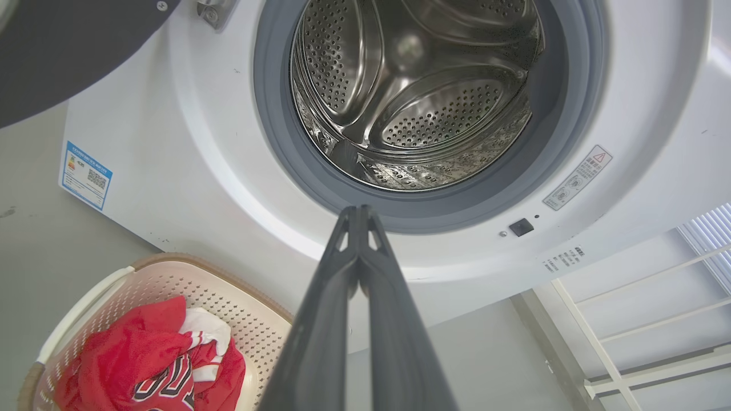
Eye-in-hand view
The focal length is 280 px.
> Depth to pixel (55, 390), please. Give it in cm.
around 28.5 centimetres
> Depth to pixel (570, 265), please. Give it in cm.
around 35.8 centimetres
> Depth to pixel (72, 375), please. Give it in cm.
around 30.4 centimetres
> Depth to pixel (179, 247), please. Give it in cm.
around 46.1 centimetres
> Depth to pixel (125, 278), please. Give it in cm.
around 32.9 centimetres
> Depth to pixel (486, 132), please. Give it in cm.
around 68.7 centimetres
